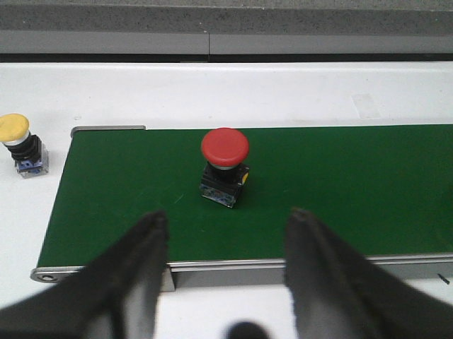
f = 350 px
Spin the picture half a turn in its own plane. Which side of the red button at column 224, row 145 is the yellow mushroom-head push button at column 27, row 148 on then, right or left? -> Right
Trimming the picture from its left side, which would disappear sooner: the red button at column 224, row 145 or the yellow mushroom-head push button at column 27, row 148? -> The yellow mushroom-head push button
